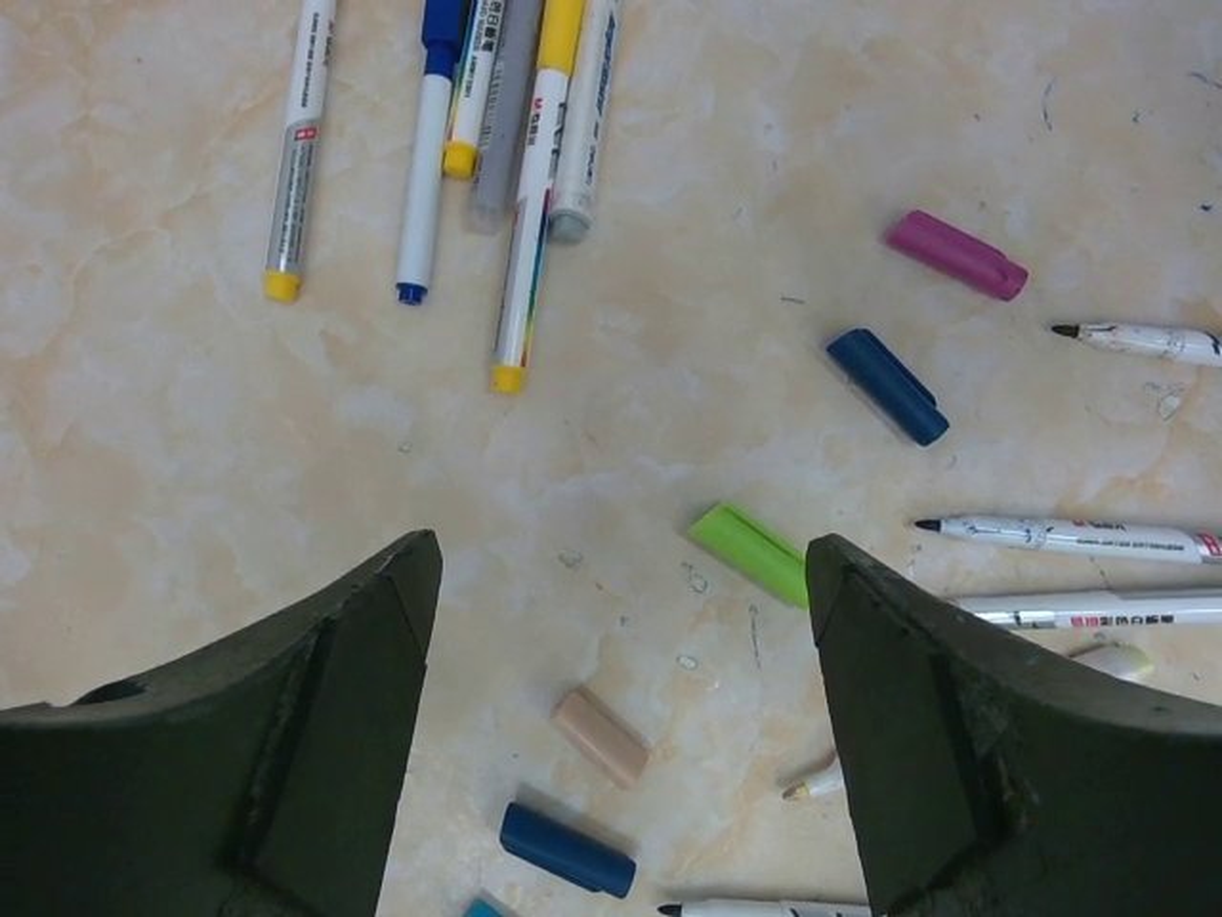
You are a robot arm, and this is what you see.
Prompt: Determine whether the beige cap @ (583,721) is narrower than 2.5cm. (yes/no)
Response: Yes

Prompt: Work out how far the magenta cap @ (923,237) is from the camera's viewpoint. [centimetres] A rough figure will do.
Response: 22cm

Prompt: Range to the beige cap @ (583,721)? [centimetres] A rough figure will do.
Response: 22cm

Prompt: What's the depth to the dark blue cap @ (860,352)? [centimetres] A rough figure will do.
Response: 22cm

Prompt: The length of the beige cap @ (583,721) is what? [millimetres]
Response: 31mm

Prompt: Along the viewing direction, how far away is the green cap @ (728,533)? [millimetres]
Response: 219mm

